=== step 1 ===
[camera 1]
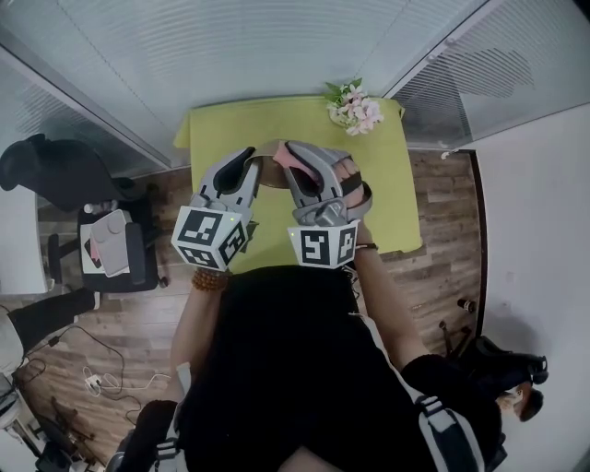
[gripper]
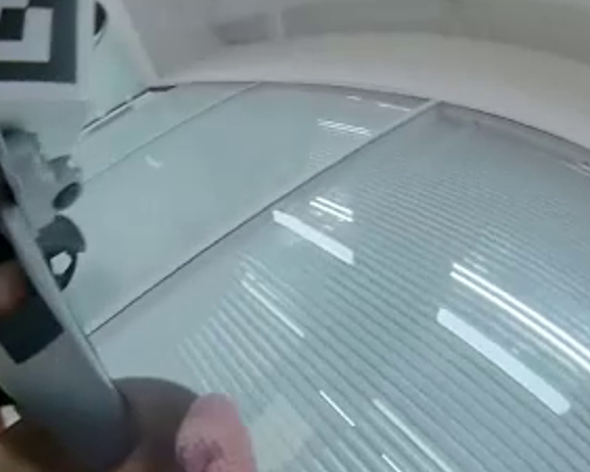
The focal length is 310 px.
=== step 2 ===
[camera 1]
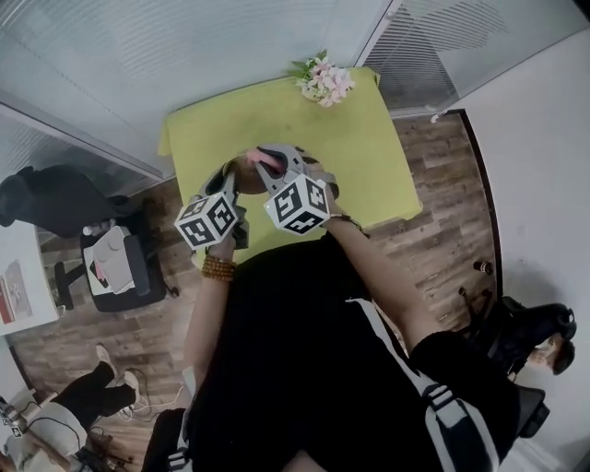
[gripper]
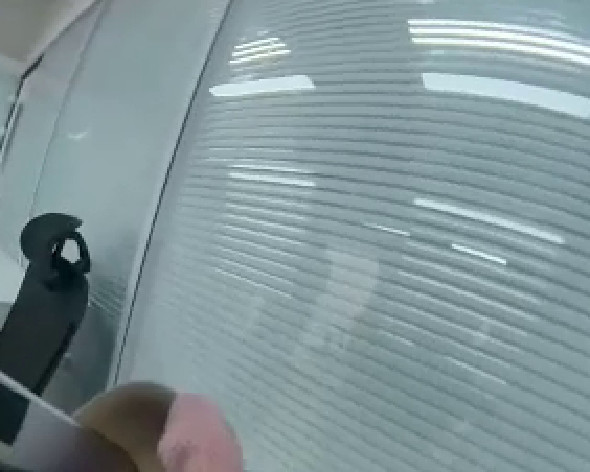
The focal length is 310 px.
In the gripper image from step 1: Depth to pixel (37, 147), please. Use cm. Depth: 9.4 cm.
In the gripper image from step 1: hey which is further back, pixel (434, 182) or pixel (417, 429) That's pixel (434, 182).
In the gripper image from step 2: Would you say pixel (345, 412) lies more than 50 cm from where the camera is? nope
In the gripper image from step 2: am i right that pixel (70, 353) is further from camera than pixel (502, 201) yep
